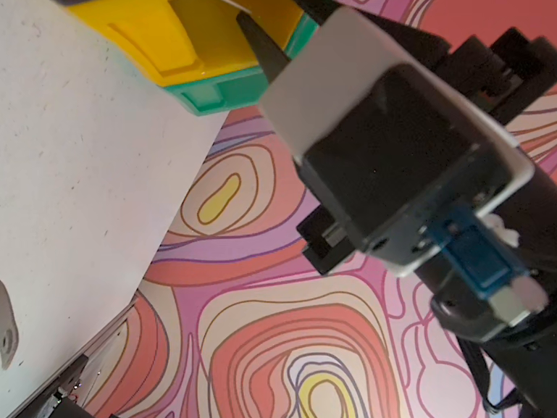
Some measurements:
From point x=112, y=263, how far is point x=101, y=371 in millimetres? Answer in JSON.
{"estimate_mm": 386}
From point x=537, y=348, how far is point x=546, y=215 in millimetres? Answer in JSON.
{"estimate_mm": 47}
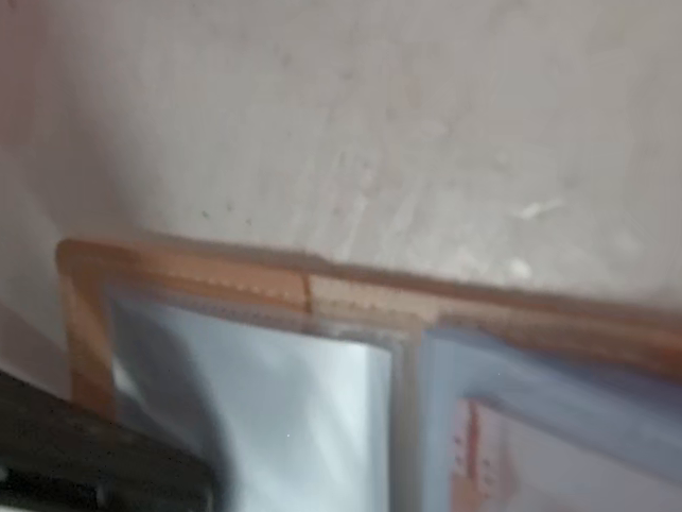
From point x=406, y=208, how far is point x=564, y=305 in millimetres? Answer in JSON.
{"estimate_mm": 21}
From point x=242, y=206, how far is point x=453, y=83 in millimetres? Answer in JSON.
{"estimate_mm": 37}
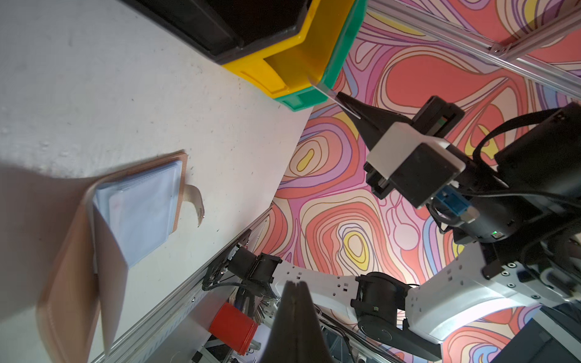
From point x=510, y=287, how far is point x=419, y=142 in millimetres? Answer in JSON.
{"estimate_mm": 232}
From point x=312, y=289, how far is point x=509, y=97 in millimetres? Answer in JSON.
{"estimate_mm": 787}
